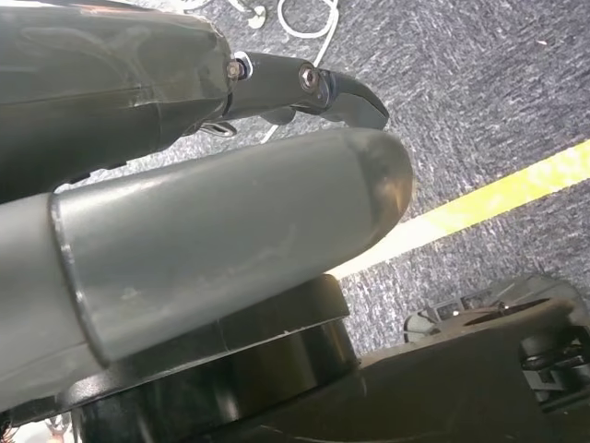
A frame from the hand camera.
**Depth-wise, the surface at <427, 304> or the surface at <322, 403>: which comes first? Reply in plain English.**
Should be the surface at <322, 403>.

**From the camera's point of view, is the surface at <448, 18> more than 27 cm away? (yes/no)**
Yes

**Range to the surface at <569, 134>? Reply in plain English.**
That's 52.4 cm.

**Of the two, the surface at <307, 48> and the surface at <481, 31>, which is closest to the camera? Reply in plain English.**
I'd say the surface at <481, 31>.

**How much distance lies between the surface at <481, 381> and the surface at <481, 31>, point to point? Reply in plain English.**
Around 59.7 cm.

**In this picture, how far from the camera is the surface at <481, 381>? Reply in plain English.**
Depth: 14.7 cm.

